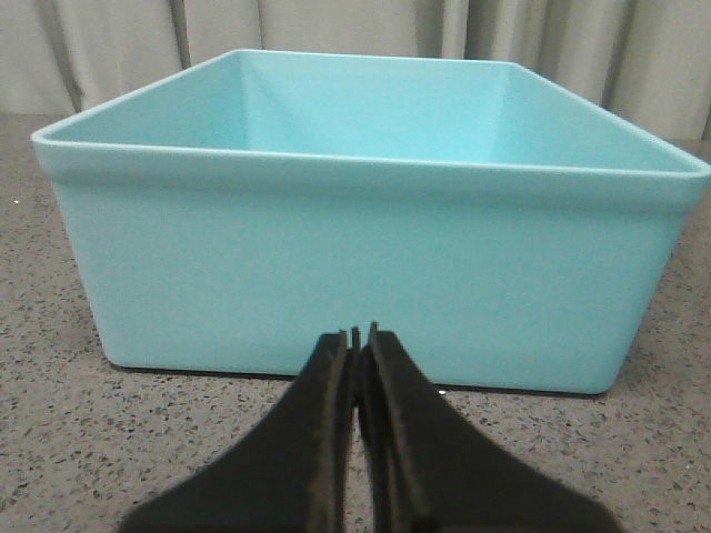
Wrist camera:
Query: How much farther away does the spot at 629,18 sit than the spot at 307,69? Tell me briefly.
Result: Around 187mm deeper.
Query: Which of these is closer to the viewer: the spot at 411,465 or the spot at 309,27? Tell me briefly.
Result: The spot at 411,465.
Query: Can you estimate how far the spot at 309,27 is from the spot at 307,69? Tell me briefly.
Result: It's about 197mm.
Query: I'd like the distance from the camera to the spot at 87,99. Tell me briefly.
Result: Its depth is about 662mm.
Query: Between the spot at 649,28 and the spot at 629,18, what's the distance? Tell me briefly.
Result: Roughly 26mm.
